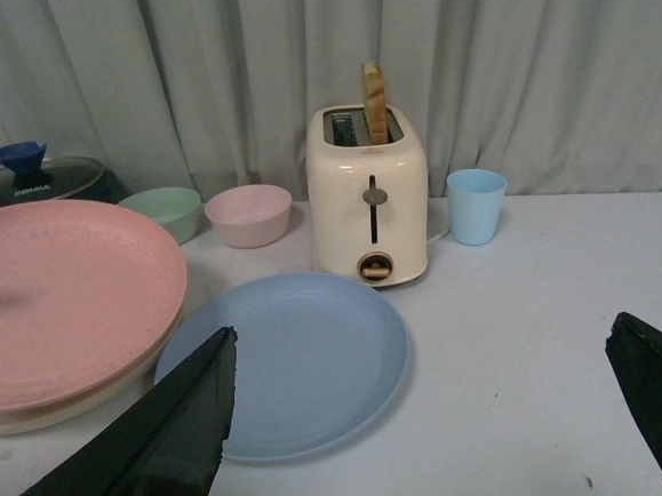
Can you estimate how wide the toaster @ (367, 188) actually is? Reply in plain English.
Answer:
The toaster @ (367, 188) measures 12.6 cm across.
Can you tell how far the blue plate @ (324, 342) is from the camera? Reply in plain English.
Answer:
The estimated depth of the blue plate @ (324, 342) from the camera is 45.2 cm.
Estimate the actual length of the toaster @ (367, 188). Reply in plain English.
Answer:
The longest side of the toaster @ (367, 188) is approximately 18.9 cm.
